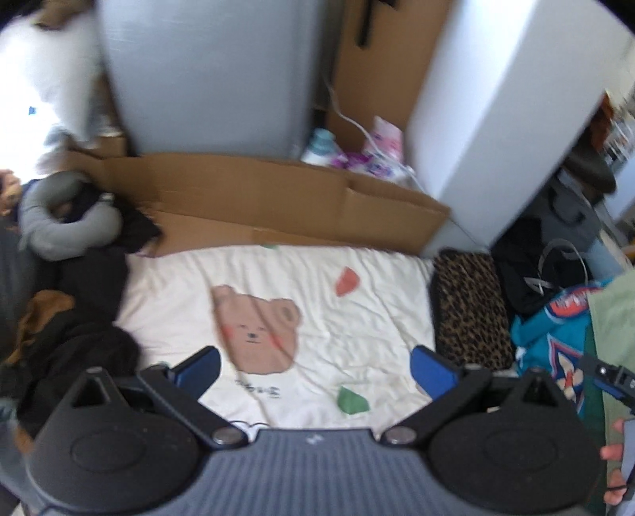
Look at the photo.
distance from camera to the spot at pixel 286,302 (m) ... 0.638
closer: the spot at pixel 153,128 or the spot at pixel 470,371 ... spot at pixel 470,371
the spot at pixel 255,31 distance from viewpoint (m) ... 0.401
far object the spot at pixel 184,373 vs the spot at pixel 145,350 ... spot at pixel 145,350
